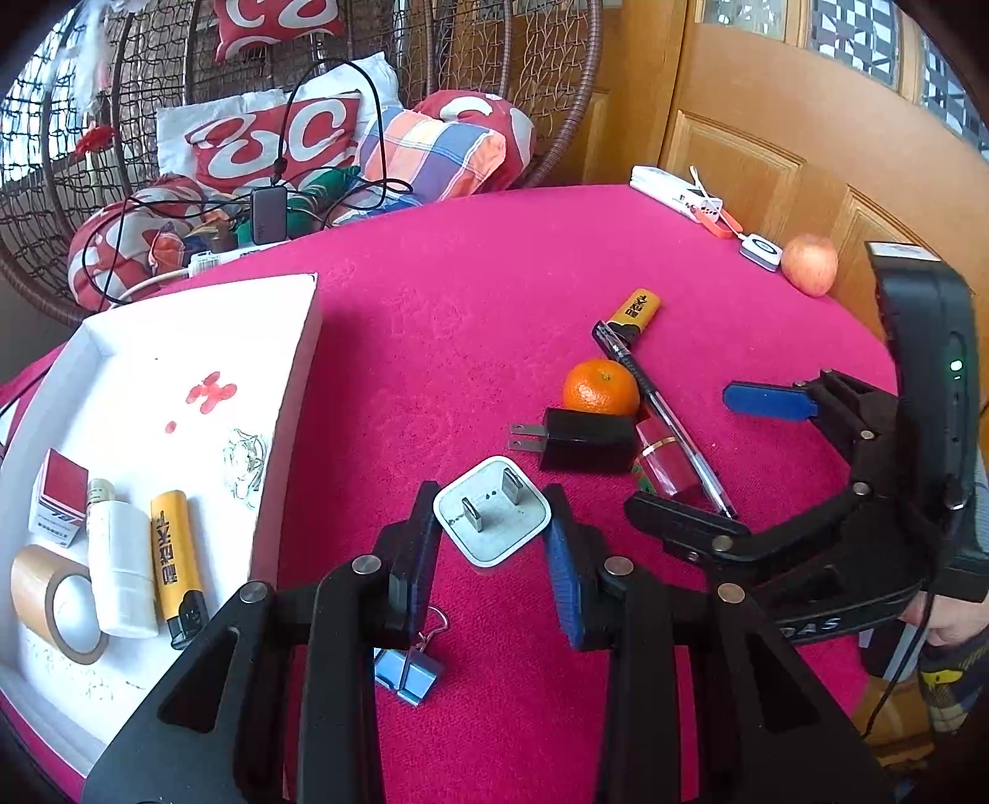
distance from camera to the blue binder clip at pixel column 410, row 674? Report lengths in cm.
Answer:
11
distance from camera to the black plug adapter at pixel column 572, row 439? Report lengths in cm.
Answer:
16
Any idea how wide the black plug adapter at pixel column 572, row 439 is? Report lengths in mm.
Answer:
29
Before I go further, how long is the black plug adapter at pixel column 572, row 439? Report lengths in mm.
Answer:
62
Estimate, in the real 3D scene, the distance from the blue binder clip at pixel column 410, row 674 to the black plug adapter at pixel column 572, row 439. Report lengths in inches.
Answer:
5
